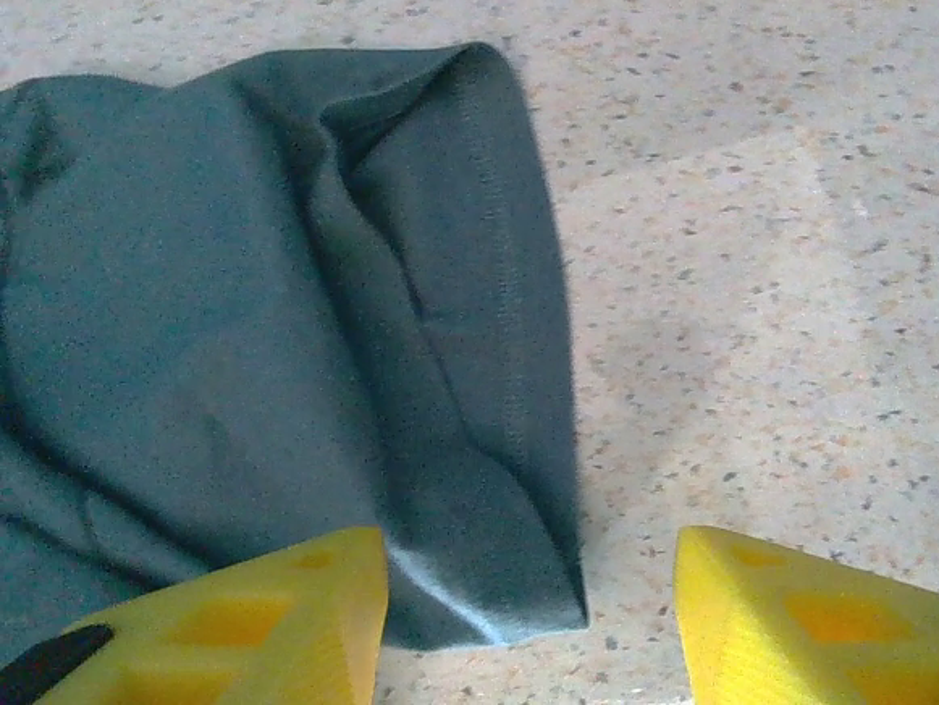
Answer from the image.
In your own frame, how far and which ways do you need to move to touch the shirt at (241, 303)? -> 77 mm to the left, 2 mm up and 87 mm forward
